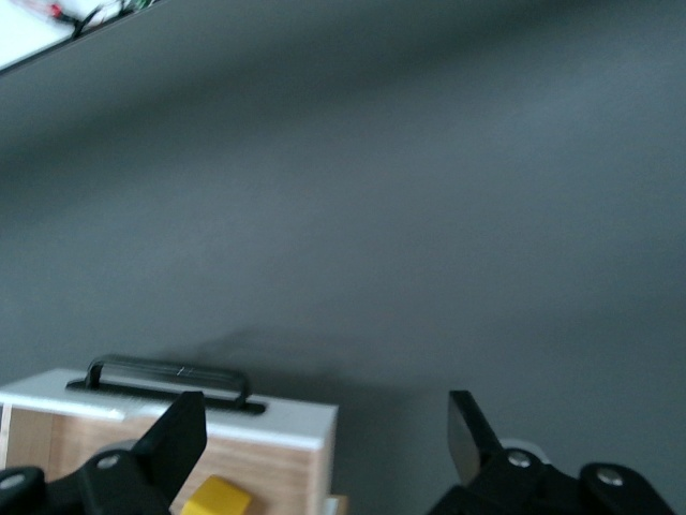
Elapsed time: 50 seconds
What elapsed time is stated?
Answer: 50 seconds
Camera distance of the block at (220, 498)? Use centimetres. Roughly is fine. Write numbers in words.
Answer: forty-three centimetres
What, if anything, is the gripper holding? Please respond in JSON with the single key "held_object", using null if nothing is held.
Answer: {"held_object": null}
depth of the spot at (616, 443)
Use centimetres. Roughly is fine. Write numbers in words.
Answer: forty-eight centimetres
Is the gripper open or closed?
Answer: The gripper is open.
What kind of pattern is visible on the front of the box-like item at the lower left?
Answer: Wood grain
